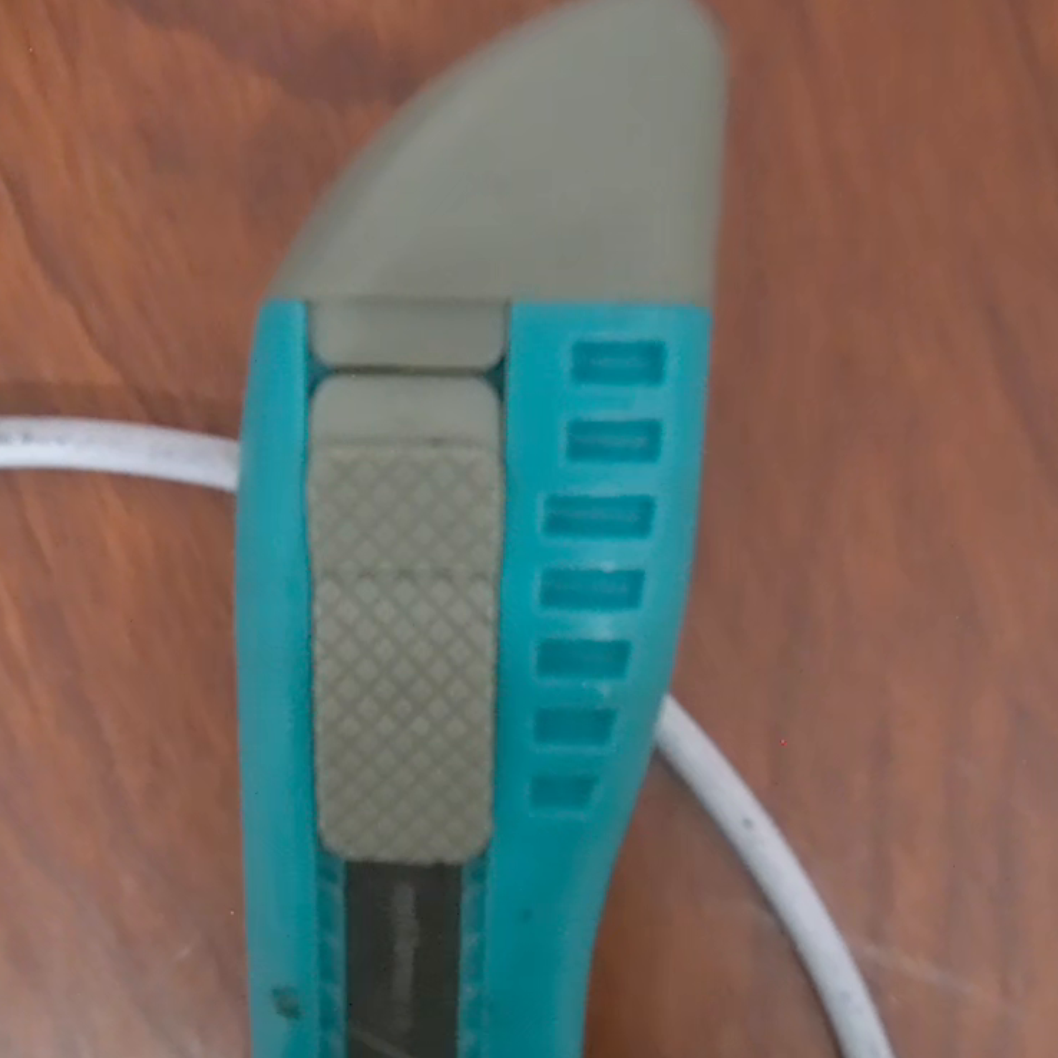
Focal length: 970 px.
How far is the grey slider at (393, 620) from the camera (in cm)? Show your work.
Real size ≈ 1.3 cm
Edges: (311, 620), (498, 620)
Size in pixels = 498 - 311 = 187 px
Depth = focal length × real size / size in pixels = 970 × 1.3 / 187 = 6.7 cm
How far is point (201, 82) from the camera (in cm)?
8.4
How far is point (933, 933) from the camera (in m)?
0.09
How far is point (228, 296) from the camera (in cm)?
8.7
